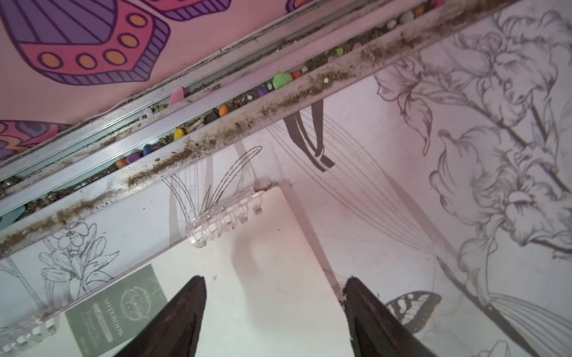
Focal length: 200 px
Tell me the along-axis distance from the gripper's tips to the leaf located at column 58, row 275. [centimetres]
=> 2.3 cm
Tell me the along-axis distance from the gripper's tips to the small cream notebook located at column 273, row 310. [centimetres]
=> 1.1 cm
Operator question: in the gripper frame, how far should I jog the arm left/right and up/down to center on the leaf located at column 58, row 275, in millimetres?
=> Left: 137 mm, down: 22 mm
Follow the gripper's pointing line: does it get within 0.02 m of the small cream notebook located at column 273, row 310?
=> No
